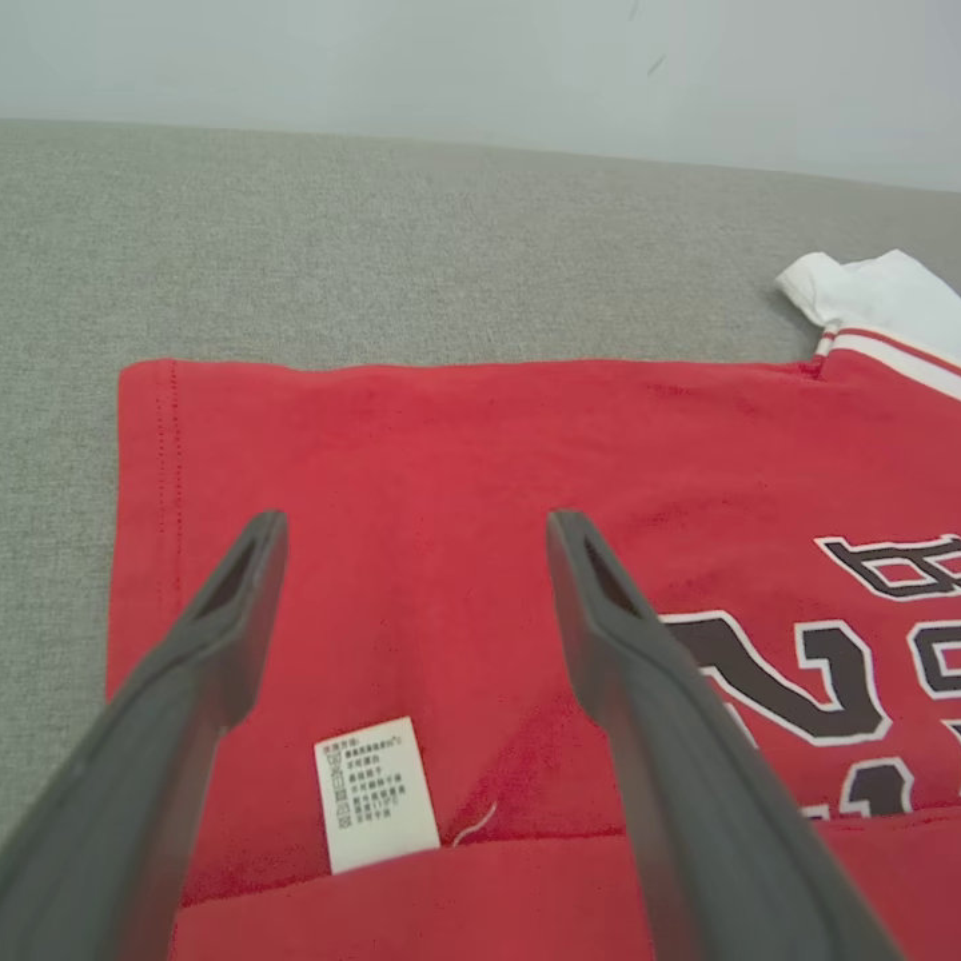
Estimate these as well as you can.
Relative to the photo, should the red cloth at 493,454 be pushed down or up so it arrives at the white label?
(A) up
(B) down
Answer: (B) down
Is the white label too wide to fit between gripper fingers opened all the way to 5 centimeters?
(A) Yes
(B) No
Answer: (B) No
